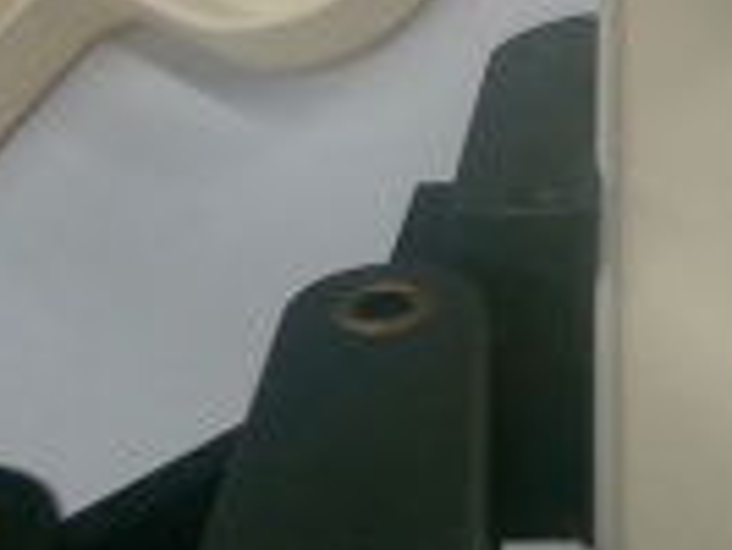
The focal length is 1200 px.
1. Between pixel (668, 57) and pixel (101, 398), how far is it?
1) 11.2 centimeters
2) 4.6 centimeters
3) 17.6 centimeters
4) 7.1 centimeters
3
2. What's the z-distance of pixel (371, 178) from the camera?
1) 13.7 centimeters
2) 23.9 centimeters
2
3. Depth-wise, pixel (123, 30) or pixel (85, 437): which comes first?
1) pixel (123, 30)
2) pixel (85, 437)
2
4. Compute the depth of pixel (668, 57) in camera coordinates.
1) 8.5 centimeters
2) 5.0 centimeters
1
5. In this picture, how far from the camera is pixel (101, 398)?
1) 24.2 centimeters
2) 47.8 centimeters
1
